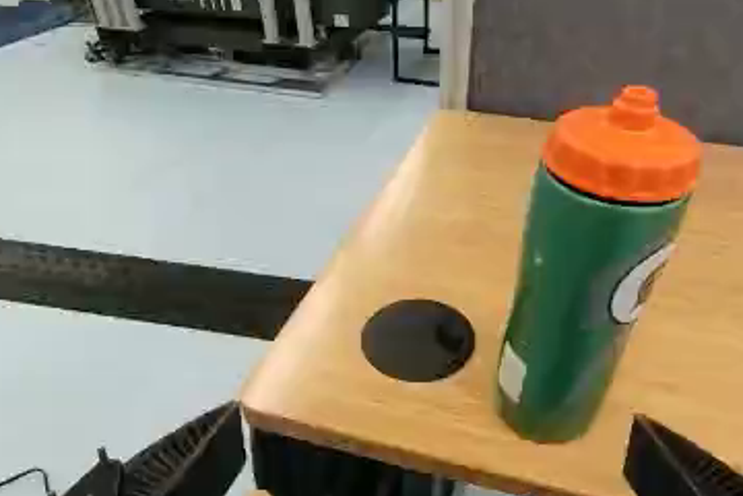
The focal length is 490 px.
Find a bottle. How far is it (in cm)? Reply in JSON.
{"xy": [587, 302], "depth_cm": 23.2}
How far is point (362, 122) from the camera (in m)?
2.431
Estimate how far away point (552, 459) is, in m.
0.308
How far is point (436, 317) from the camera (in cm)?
39.6
